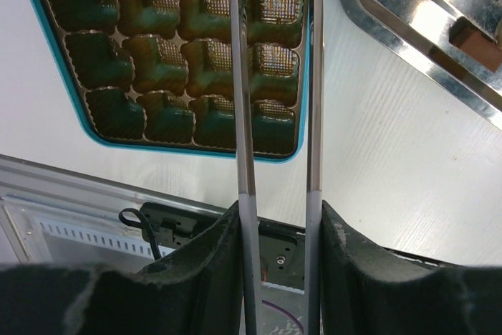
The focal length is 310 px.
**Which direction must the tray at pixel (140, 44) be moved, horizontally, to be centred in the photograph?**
right

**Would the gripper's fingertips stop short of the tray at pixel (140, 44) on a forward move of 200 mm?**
No.

